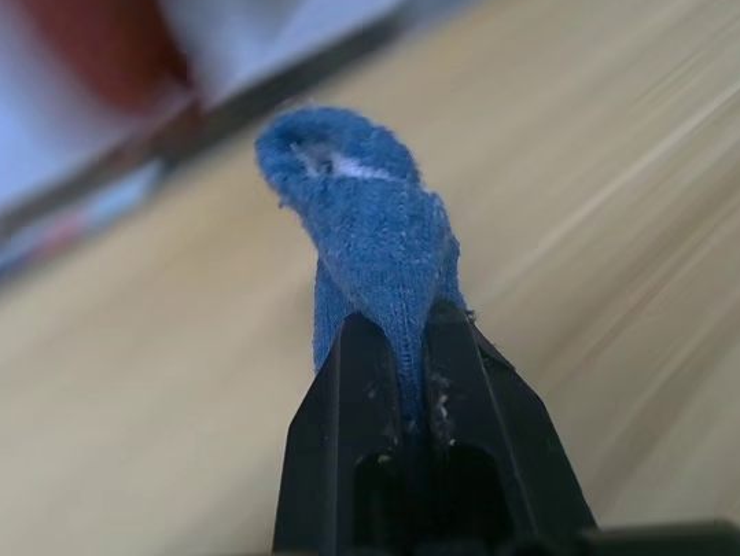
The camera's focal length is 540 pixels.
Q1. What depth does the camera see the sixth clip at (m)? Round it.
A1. I can't tell, because I don't see any sixth clip.

Q2. Say whether the sock is located less than 0.1 metres from the camera that shot this.
A2. Yep

Q3. Looking at this photo, what's the depth of the point at <637, 258> (m)? Round it.
A3. Roughly 0.17 metres from the viewpoint.

